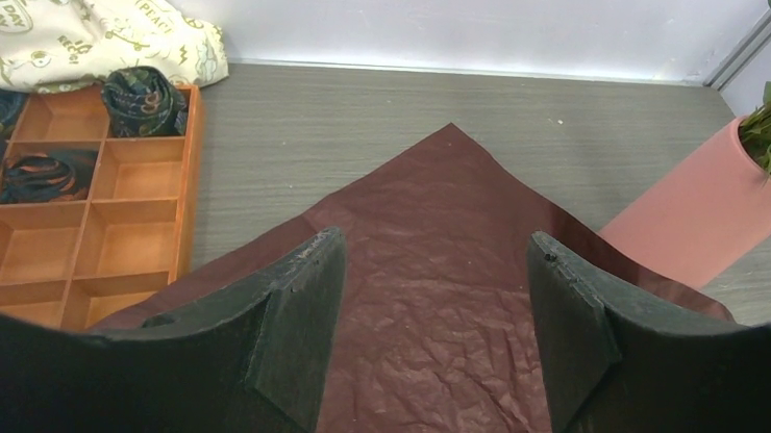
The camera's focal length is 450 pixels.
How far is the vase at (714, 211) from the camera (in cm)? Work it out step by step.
True size ≈ 9.7 cm
Edges: (677, 166), (747, 251)
Size in the image = sqrt((747 - 677)^2 + (251 - 166)^2) = 110 px
Distance = focal length * true size / size in the image = 450 * 9.7 / 110 = 39.7 cm
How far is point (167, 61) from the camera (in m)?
0.552
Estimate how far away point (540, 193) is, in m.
0.649
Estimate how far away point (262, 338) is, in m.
0.082
